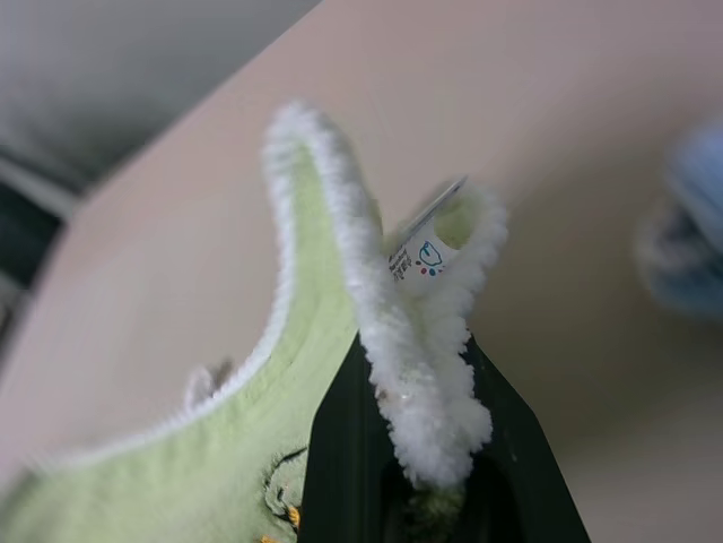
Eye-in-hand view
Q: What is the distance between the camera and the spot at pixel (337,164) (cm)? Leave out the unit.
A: 8.5
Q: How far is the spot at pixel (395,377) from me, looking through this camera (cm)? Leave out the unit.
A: 6.3
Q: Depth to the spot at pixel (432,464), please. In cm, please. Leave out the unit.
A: 5.7
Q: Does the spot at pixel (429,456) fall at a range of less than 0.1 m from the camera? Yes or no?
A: Yes
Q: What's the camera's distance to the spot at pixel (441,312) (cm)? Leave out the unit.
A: 7.3
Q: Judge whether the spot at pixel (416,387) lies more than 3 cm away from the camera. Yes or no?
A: Yes
